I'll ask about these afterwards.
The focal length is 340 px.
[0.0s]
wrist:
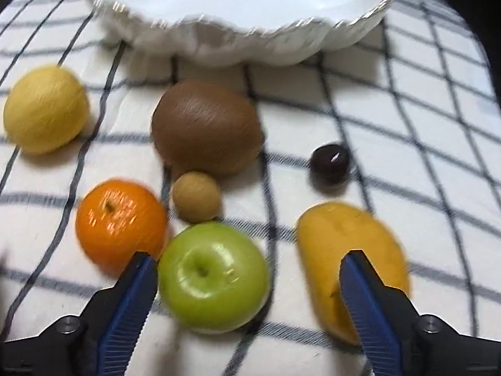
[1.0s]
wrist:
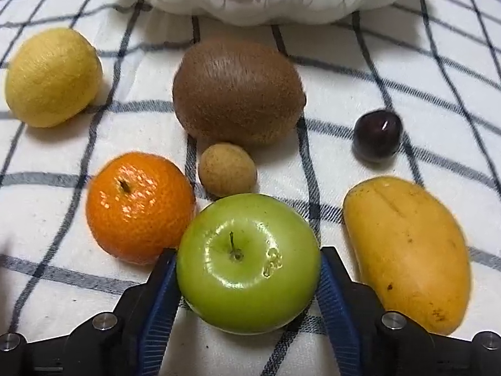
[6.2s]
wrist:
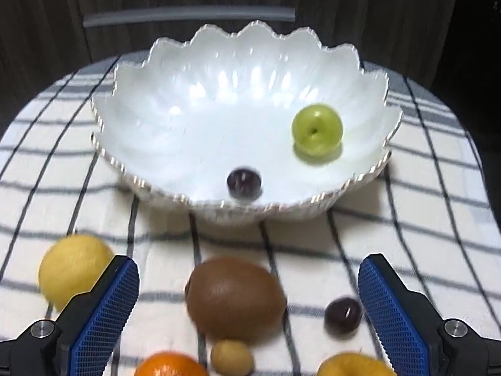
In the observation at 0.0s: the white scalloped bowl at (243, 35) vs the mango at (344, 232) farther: the white scalloped bowl
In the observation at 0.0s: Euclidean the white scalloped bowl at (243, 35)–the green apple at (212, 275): 5.3 in
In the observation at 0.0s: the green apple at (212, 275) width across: 1.9 in
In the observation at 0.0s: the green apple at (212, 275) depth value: 5.1 in
